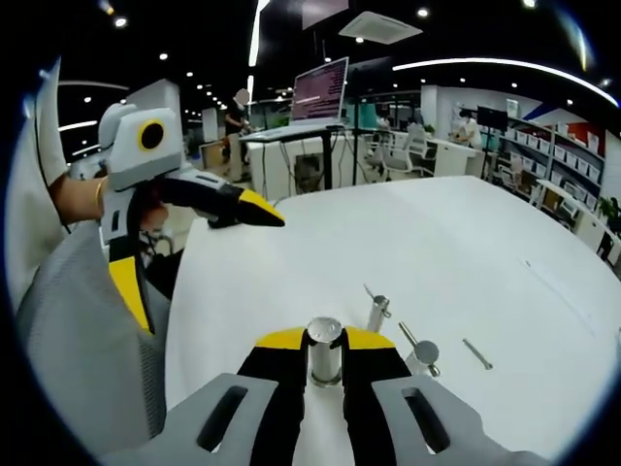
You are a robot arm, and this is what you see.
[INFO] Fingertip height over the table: 3 inches
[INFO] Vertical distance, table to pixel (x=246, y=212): 5 inches
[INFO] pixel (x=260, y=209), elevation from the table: 5 inches
